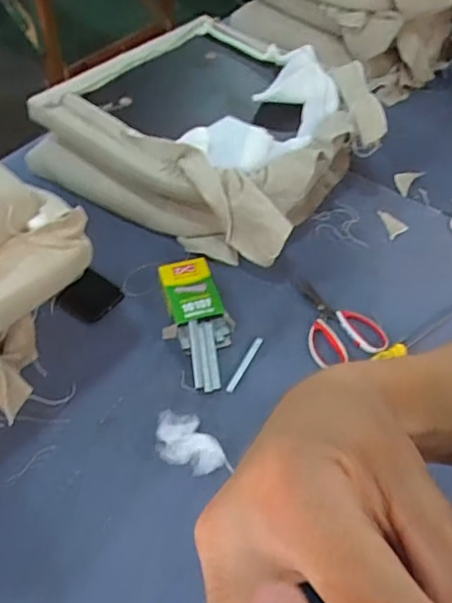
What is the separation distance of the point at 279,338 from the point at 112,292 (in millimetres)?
274

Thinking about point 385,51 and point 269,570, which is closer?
point 269,570

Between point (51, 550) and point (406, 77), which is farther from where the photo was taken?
point (406, 77)

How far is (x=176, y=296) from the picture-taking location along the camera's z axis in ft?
2.665

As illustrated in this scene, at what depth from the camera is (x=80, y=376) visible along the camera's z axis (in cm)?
75.7

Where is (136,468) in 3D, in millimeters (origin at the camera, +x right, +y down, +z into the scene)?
(-113, 210, 671)

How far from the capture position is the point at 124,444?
694mm

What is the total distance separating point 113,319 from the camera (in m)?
0.821

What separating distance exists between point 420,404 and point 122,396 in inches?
21.89

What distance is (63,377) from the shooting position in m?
0.748

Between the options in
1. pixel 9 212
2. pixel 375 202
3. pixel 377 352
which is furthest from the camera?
pixel 375 202

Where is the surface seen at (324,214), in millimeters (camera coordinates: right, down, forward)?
(184, -161, 990)

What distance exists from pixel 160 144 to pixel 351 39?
661 millimetres

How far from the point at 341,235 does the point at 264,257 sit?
227mm

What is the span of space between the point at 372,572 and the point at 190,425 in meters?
0.584

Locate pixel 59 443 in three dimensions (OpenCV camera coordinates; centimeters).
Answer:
(-21.4, 18.2, 68.8)

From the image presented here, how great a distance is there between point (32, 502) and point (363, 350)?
1.626ft

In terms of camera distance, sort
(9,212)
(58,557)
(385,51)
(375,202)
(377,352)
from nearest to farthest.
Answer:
(9,212), (58,557), (377,352), (375,202), (385,51)

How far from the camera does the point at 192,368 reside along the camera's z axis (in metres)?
0.765

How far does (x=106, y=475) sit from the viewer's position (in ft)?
2.190

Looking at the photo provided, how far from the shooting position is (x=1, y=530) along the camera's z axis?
0.631 meters

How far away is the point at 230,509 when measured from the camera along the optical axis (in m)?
0.147

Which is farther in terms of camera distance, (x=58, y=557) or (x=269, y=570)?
(x=58, y=557)
